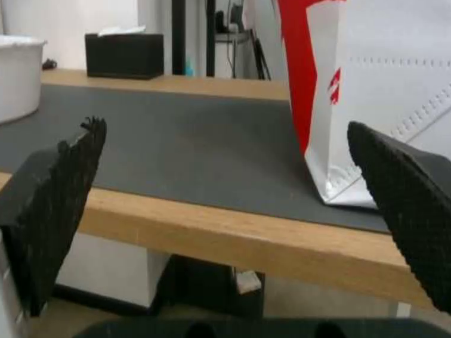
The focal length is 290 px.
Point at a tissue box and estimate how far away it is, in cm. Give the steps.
Position in the image: (130, 55)
Endpoints: (86, 56), (163, 56)
Size in the image = 163 - 86 = 77 px
True size ≈ 22.5 cm
Distance from the camera = focal length × true size / size in the image = 290 × 22.5 / 77 = 84.7 cm
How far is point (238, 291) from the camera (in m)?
1.180
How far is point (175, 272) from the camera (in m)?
1.250
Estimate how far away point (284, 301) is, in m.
1.238
